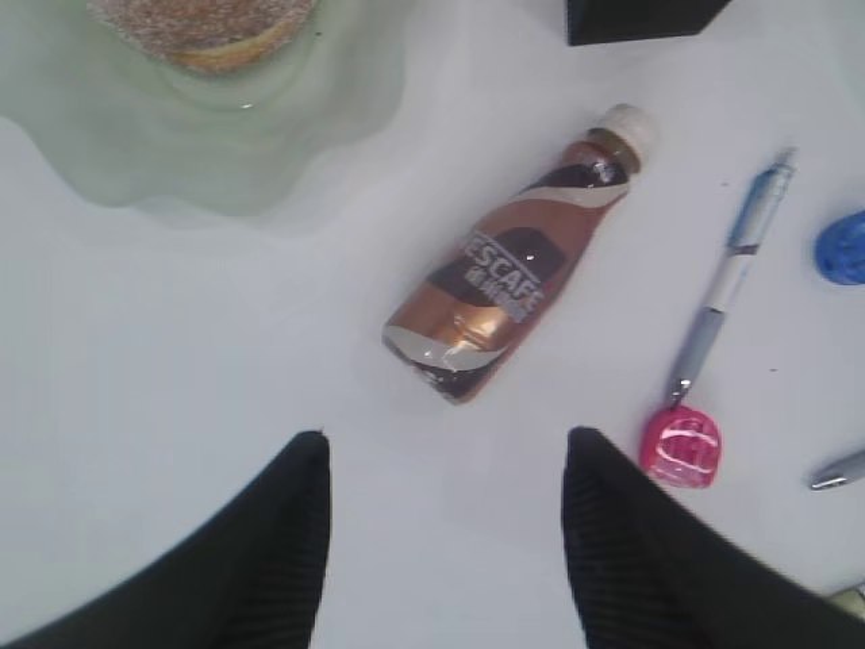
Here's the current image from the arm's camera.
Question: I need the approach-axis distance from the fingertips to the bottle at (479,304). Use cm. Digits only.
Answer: 18.1

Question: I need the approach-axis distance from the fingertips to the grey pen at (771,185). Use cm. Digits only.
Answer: 24.9

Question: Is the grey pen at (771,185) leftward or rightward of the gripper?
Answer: right

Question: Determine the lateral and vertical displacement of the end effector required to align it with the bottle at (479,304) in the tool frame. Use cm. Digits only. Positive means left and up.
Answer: (-1.7, -3.7)

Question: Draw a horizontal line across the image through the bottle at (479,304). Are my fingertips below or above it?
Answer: below

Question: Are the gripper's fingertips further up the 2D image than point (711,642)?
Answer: yes

